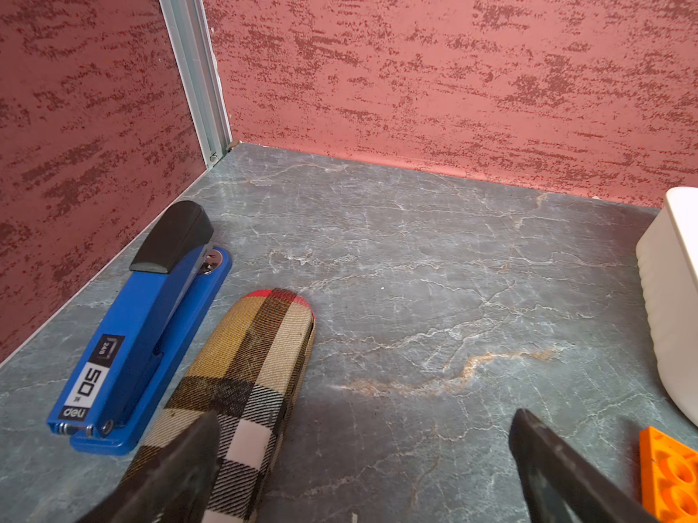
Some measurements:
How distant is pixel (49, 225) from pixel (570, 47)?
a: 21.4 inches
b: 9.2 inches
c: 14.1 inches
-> a
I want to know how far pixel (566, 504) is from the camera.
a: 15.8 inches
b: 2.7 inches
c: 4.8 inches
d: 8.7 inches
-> b
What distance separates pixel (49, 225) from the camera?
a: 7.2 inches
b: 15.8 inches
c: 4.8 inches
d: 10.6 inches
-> d
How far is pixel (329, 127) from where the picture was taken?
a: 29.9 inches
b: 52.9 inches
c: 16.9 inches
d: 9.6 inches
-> c
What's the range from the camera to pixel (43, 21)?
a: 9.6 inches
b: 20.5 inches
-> a
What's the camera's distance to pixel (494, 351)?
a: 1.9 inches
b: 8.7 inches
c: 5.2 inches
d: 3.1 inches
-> b
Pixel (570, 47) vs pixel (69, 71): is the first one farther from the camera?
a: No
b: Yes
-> b
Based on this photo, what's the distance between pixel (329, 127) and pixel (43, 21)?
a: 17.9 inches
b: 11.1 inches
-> b
